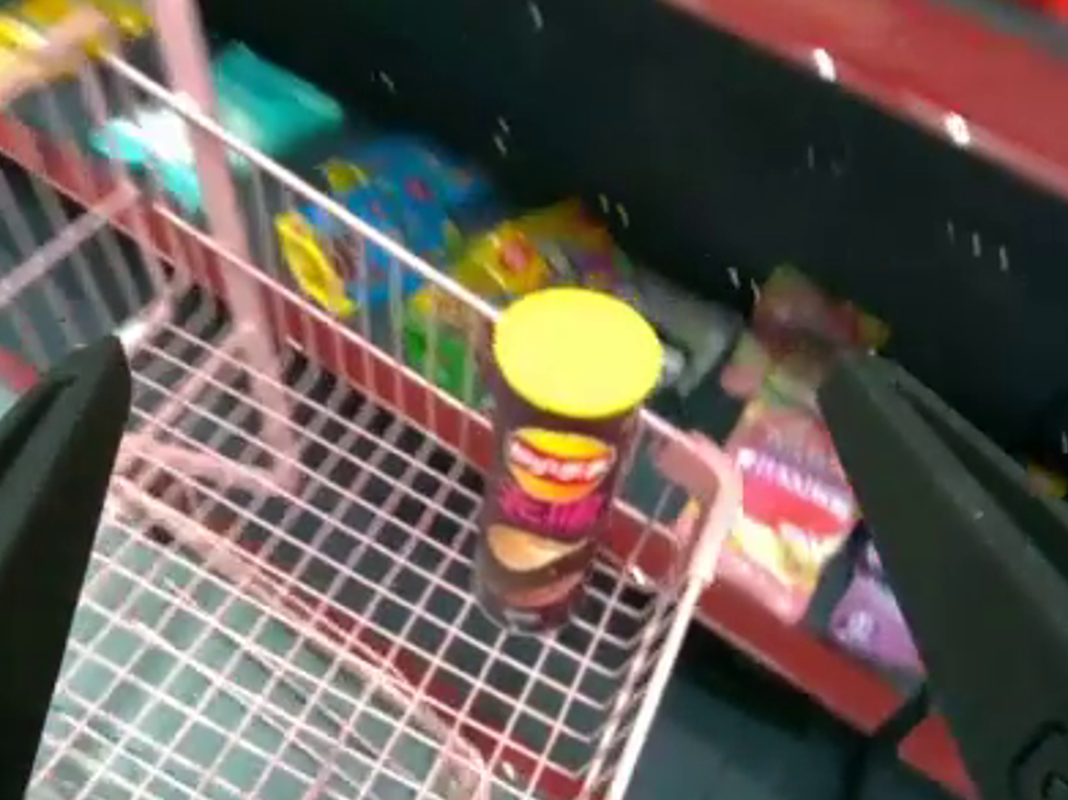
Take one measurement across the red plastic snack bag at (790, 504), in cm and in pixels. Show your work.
True size ≈ 17.0 cm
Endpoints: (782, 618), (797, 408)
Size in pixels = √((797 - 782)² + (618 - 408)²) = 211 px
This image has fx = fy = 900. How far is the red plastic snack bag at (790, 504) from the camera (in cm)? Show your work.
Distance from the camera = focal length × true size / size in pixels = 900 × 17.0 / 211 = 72.5 cm
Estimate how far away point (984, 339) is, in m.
0.765
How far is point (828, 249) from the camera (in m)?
0.785
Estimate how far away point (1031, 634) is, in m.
0.088
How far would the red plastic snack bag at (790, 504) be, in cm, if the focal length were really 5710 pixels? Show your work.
Distance from the camera = focal length × true size / size in pixels = 5710 × 17.0 / 211 = 460.0 cm
